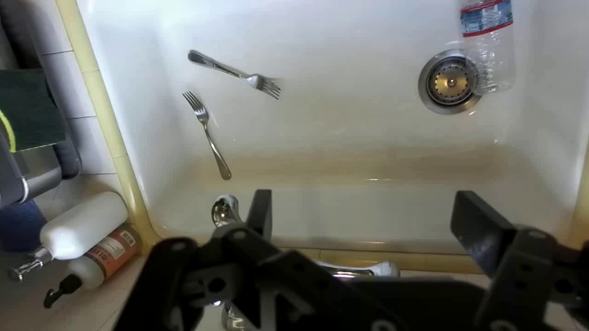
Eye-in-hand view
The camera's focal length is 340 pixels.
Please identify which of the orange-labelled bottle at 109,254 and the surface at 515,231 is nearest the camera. the surface at 515,231
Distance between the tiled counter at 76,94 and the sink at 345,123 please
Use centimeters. approx. 48.5cm
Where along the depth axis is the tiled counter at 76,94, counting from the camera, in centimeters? approx. 58.1cm
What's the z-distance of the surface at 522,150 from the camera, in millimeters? approx. 575mm
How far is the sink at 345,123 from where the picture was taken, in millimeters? approx. 668mm
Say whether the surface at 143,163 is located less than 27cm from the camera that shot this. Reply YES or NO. NO
